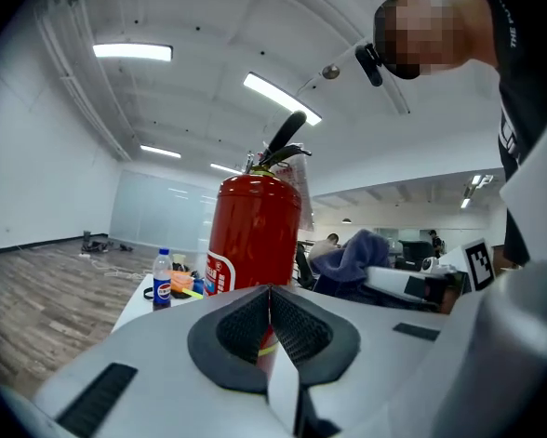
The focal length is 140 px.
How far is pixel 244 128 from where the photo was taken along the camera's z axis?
3.37m

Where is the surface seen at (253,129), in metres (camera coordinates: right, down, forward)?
(-0.528, -2.415, 3.385)

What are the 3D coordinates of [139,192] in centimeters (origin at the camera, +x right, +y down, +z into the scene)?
(-448.8, -86.1, 355.4)

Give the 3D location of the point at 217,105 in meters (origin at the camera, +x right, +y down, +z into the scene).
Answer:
(-1.285, -2.629, 2.572)

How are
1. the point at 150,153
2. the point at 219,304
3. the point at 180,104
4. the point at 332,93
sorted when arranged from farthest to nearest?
the point at 150,153 → the point at 180,104 → the point at 332,93 → the point at 219,304

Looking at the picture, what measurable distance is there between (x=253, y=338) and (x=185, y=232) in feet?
17.24

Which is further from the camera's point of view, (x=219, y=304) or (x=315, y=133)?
(x=315, y=133)

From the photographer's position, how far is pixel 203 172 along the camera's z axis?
4.79 meters

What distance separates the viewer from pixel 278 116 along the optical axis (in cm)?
285.4

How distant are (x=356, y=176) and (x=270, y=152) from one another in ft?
9.79

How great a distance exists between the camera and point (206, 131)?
11.508ft

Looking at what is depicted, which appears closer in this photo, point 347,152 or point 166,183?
point 347,152

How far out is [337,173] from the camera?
9.700 feet

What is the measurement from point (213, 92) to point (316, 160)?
2937 mm

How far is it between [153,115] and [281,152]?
4.94 meters

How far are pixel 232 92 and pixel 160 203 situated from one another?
402.0 centimetres

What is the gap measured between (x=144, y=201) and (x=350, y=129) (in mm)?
6287

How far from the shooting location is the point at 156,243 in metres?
3.81

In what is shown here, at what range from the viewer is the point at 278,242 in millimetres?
163

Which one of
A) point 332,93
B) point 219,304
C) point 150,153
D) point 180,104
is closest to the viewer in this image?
point 219,304

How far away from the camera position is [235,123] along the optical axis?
317.2cm

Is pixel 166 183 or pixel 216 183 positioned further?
pixel 216 183

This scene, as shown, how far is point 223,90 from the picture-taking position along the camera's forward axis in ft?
7.14
